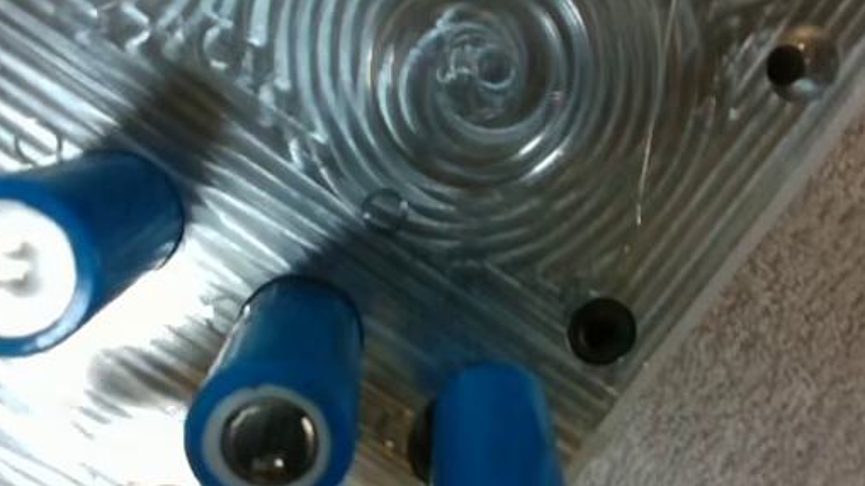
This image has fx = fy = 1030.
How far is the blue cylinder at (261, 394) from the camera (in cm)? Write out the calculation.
Actual size: about 1.8 cm
Edge pixels: (201, 389), (358, 403)
Apparent size = sqrt((358 - 201)^2 + (403 - 389)^2) = 158 px
Depth = focal length * actual size / apparent size = 1030 * 1.8 / 158 = 11.7 cm
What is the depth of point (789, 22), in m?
0.145
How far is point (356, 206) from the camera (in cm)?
14.7
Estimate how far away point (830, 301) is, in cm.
21.5
